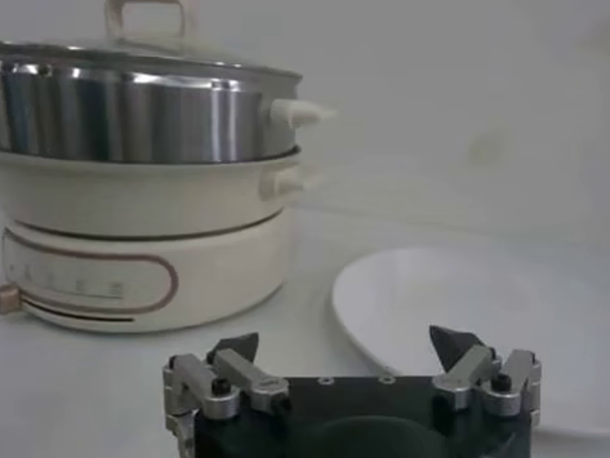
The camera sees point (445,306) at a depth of 43.5 cm.
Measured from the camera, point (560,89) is 62.7 cm away.
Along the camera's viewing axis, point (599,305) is 42.6 cm out.
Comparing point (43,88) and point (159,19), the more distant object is point (159,19).
